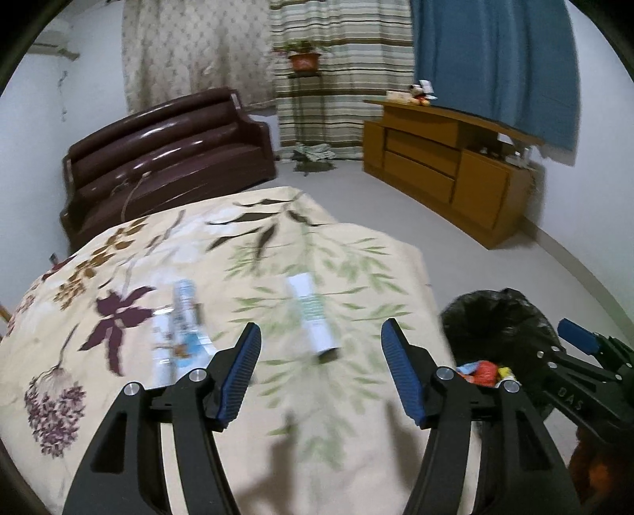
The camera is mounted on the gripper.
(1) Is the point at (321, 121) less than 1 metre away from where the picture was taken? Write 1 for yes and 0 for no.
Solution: 0
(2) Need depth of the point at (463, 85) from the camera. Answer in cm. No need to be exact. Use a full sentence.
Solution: The depth of the point at (463, 85) is 120 centimetres.
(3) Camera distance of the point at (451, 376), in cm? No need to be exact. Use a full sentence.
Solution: From where the picture was taken, the point at (451, 376) is about 7 centimetres away.
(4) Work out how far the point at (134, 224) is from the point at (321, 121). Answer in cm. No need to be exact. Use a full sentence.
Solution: The segment joining the point at (134, 224) and the point at (321, 121) has a length of 213 centimetres.
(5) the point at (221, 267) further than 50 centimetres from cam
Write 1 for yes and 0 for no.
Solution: 0
